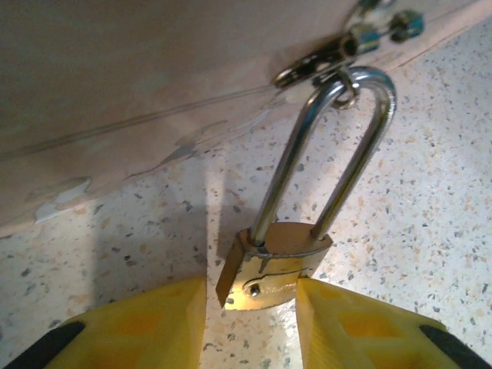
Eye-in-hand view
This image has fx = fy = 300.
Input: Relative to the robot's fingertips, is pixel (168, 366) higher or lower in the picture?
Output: Lower
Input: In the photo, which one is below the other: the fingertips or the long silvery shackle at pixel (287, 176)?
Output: The fingertips
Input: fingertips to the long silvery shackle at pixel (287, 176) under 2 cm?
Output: No
